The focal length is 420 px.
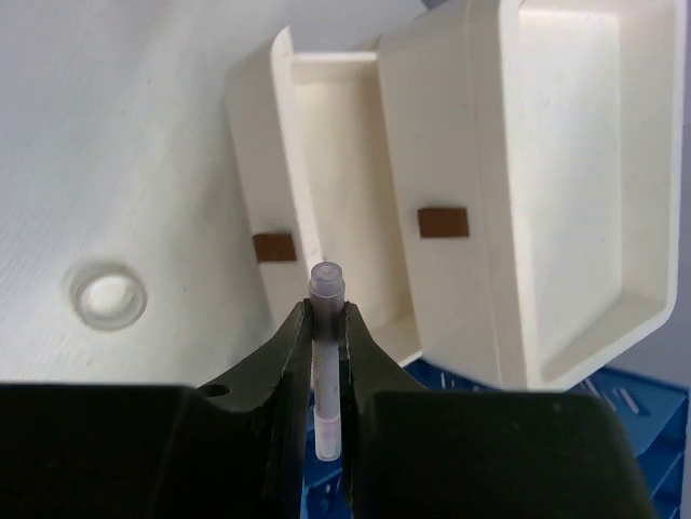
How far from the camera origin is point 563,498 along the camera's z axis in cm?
2.9

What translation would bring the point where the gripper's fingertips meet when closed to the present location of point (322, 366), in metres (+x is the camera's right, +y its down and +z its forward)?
(-0.003, 0.022, 0.014)

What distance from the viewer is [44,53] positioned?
11.90 inches

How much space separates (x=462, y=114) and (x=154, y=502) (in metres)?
0.261

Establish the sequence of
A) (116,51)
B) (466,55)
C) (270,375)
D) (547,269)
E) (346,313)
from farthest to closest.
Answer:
1. (116,51)
2. (547,269)
3. (466,55)
4. (346,313)
5. (270,375)

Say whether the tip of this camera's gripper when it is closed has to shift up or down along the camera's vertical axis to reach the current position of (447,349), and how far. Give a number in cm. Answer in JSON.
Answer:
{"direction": "down", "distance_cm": 4.9}

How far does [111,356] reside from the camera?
1.146 feet

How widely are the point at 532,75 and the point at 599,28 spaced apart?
3.95 inches

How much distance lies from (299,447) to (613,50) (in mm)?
376

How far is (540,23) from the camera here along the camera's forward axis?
260 millimetres

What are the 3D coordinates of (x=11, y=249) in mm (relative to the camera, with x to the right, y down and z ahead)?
(-242, -12, 302)

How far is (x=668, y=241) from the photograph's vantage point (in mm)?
349

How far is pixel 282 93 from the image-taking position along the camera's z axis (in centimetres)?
25.2

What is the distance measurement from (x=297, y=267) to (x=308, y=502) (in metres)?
0.208

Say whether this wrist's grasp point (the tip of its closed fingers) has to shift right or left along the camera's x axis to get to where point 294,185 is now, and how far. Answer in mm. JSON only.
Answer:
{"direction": "left", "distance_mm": 26}

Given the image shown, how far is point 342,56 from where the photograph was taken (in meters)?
0.290

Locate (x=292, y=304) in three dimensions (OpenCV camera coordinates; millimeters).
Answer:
(-41, 29, 319)

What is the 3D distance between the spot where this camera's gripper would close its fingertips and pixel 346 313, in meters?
0.017

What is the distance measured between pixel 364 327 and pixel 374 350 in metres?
0.020

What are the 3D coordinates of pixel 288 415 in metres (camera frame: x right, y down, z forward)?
(-0.012, 0.031, 0.088)

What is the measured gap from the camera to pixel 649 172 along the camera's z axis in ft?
1.128

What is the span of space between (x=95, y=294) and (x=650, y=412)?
43.7cm

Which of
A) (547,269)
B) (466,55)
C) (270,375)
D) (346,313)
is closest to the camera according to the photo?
(270,375)

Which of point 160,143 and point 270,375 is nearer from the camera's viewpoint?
point 270,375

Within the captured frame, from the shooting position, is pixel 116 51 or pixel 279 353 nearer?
pixel 279 353

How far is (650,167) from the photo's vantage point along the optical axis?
0.343m

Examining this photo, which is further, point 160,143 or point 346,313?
point 160,143
